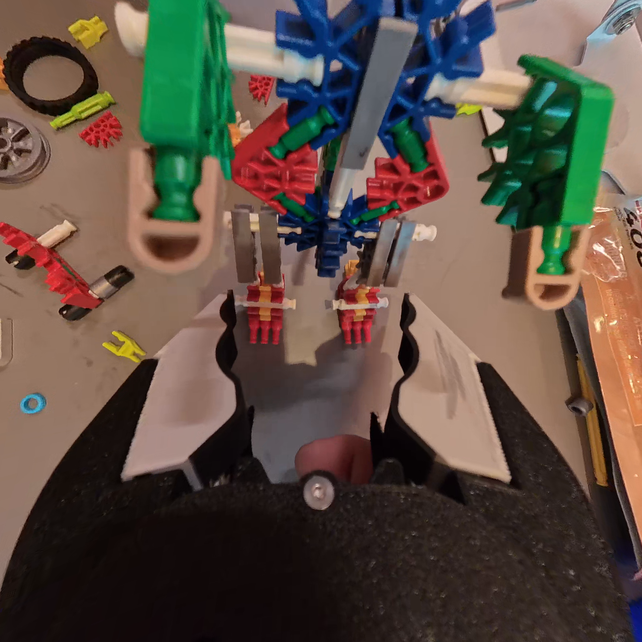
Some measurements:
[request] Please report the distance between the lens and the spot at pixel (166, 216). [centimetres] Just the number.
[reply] 4.1
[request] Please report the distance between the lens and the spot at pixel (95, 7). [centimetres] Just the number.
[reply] 16.8
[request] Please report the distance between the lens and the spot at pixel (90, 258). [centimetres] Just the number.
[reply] 15.2
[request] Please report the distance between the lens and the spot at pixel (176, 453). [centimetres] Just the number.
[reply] 6.2
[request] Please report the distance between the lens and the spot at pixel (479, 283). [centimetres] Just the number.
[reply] 18.6
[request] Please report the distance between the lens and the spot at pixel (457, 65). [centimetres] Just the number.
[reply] 4.8
